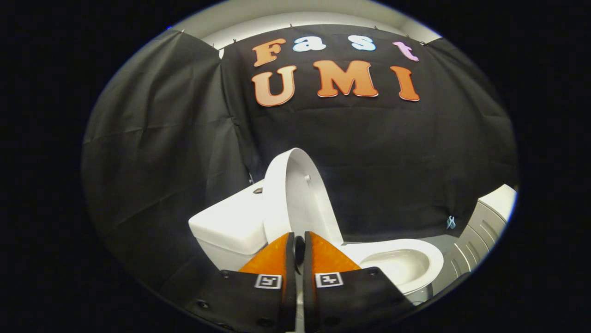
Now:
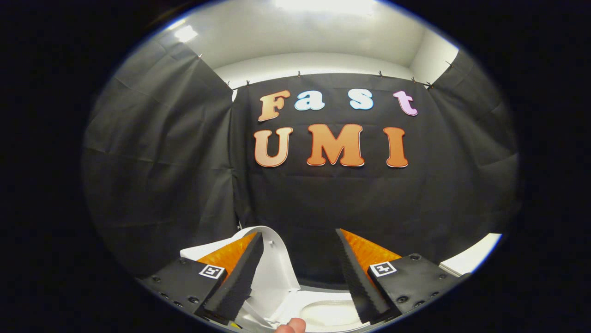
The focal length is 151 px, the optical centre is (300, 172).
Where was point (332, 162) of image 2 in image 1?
[345, 92]
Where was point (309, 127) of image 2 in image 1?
[314, 63]
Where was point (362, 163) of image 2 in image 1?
[376, 93]
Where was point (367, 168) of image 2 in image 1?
[381, 99]
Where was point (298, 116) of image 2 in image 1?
[299, 57]
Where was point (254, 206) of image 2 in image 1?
[262, 152]
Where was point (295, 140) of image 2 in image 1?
[300, 76]
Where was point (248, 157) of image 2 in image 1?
[248, 103]
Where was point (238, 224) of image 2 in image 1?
[249, 177]
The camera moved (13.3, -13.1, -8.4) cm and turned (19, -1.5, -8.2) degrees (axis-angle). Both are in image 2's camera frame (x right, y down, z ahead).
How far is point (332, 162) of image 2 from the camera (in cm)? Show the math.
Match in image 1: (345, 92)
Lens distortion: too large to triangulate
Depth ≈ 94.1 cm
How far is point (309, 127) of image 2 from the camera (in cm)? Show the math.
Match in image 1: (314, 63)
Lens distortion: too large to triangulate
Depth ≈ 98.7 cm
